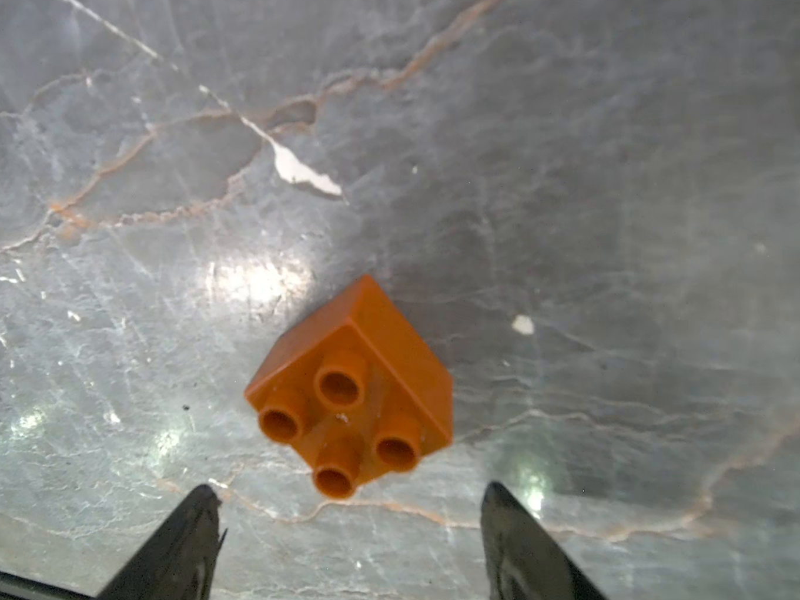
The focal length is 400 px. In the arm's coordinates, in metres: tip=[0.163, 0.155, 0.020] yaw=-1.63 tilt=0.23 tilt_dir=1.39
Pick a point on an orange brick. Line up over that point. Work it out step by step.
Orange brick: pixel (351, 390)
Where the gripper would land: (365, 450)
Offset right in the picture ~ 0.001 m
Offset up in the picture ~ 0.037 m
Picture right, in the arm's axes = (cos(yaw), sin(yaw)) = (cos(-1.63), sin(-1.63)) = (-0.059, -0.998)
Picture up, in the arm's axes = (-sin(yaw), cos(yaw)) = (0.998, -0.059)
Move = offset right * picture right + offset up * picture up = 0.001 * (-0.059, -0.998) + 0.037 * (0.998, -0.059) = (0.037, -0.003) m
Target = tip + move = (0.163, 0.155) + (0.037, -0.003) = (0.200, 0.152) m
Distance to move = sqrt(0.037**2 + (-0.003)**2) = 0.037 m
Already lined up (within 0.02 m)? 0.037 >= 0.02, so no
